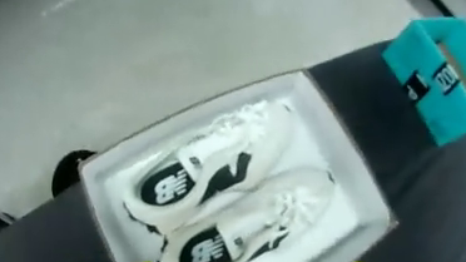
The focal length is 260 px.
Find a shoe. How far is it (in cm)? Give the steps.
Position in the image: (276, 213)
Endpoints: (234, 203), (262, 253)
Size in pixels = sqrt((262 - 234)^2 + (253 - 203)^2) = 57 px
Physical size ≈ 7.6 cm
Distance = focal length * physical size / size in pixels = 260 * 7.6 / 57 = 34.7 cm
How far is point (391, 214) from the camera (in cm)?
37.1
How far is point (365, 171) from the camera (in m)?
0.386
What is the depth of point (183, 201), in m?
0.330
